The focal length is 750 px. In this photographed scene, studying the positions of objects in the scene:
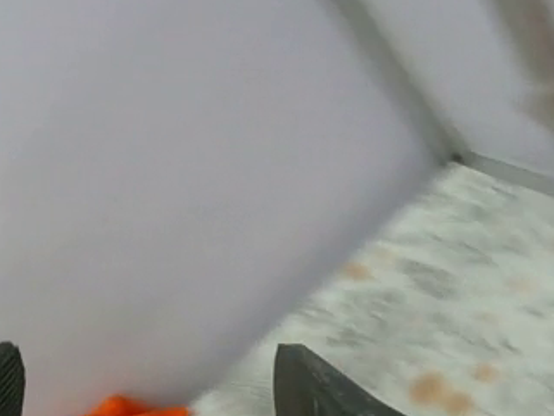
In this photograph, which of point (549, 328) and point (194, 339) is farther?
point (194, 339)

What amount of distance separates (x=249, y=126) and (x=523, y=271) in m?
0.34

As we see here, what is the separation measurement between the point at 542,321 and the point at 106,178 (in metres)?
0.48

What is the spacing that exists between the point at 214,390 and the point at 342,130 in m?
0.36

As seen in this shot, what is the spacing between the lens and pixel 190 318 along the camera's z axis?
3.122ft

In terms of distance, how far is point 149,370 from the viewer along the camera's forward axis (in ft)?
3.11

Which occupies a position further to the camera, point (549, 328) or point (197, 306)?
point (197, 306)

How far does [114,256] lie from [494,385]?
44.4 centimetres

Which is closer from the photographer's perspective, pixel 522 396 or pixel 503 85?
pixel 522 396

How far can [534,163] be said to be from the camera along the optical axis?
0.87 meters

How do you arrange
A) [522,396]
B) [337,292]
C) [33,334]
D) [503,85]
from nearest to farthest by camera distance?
[522,396]
[503,85]
[33,334]
[337,292]

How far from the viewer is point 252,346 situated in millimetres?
999

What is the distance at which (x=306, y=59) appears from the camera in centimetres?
92.1

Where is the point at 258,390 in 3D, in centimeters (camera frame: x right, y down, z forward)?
(-2.4, 21.7, 87.9)

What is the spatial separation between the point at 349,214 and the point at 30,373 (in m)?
0.46

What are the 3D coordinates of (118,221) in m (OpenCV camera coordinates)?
(-0.191, 0.017, 0.878)

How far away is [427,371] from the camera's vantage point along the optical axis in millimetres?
762

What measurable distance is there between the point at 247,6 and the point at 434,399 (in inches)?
18.62

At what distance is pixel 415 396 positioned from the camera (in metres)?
0.75

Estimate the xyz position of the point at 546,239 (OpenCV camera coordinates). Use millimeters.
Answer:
(267, 34, 808)

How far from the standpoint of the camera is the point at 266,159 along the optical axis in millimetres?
936

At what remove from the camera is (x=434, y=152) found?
101.8 cm

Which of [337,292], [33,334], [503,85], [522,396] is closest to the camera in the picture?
[522,396]
